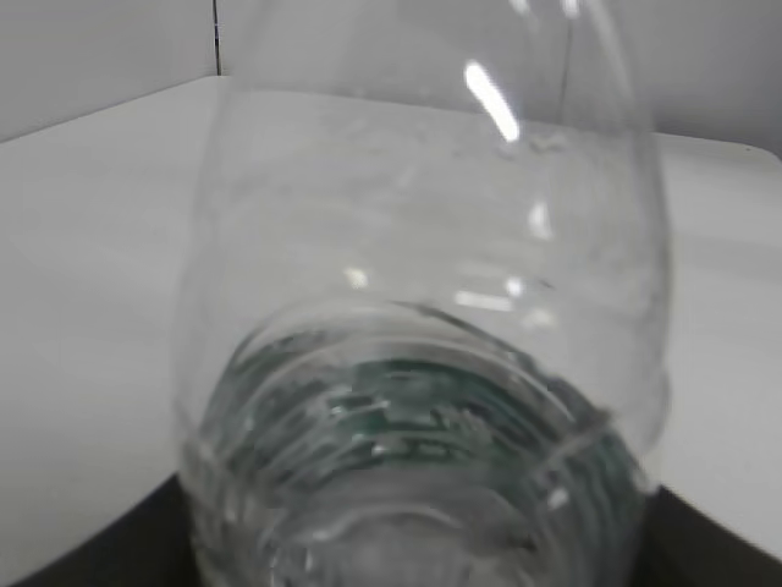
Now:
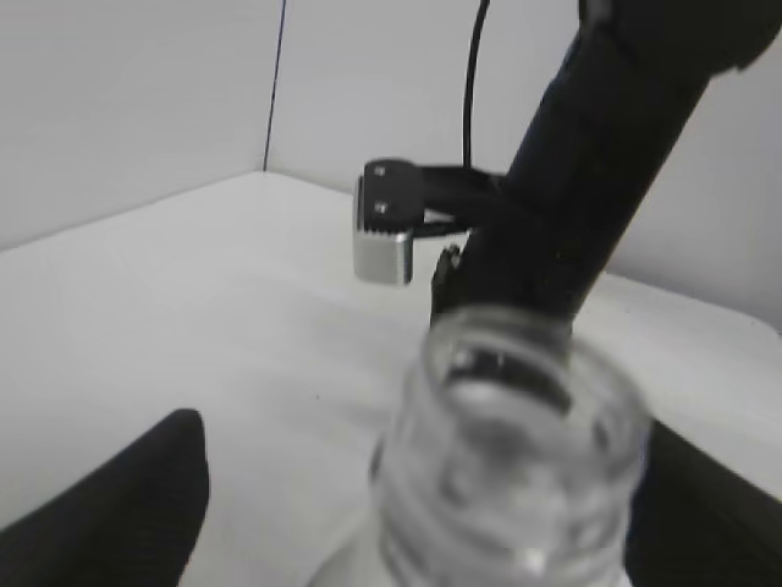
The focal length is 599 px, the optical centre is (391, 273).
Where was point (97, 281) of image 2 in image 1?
[38, 183]
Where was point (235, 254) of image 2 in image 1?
[189, 148]
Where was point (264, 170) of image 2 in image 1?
[218, 74]
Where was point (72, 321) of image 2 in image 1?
[13, 219]
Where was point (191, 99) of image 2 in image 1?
out of view
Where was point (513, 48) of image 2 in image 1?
out of view
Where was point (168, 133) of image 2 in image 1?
[96, 32]
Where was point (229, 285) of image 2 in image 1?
[184, 174]
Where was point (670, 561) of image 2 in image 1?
on the gripper
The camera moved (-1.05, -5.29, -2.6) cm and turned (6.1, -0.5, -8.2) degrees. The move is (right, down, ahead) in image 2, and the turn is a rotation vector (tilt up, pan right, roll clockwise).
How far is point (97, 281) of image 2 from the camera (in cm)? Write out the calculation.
Same point in image 1: (38, 183)
Lens distortion: small
Corrected for the turn = (38, 183) rotated by (-6.1, 0.5, 8.2) degrees = (62, 200)
Shift in y = 200 - 281 = -81 px
Pixels from centre = 200 - 273 = -73 px
Depth = (focal length * move down - pixels from centre * move ahead) / shift = (599 * (-5.29) - (-73) * (-2.6)) / (-81) = (-3168.71 - 189.8) / (-81) = -3358.51 / (-81) = 41.5 cm
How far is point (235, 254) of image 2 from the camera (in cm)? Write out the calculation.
Same point in image 1: (189, 148)
Lens distortion: small
Corrected for the turn = (189, 148) rotated by (-6.1, 0.5, 8.2) degrees = (213, 187)
Shift in y = 187 - 254 = -67 px
Pixels from centre = 187 - 273 = -86 px
Depth = (focal length * move down - pixels from centre * move ahead) / shift = (599 * (-5.29) - (-86) * (-2.6)) / (-67) = (-3168.71 - 223.6) / (-67) = -3392.31 / (-67) = 50.6 cm
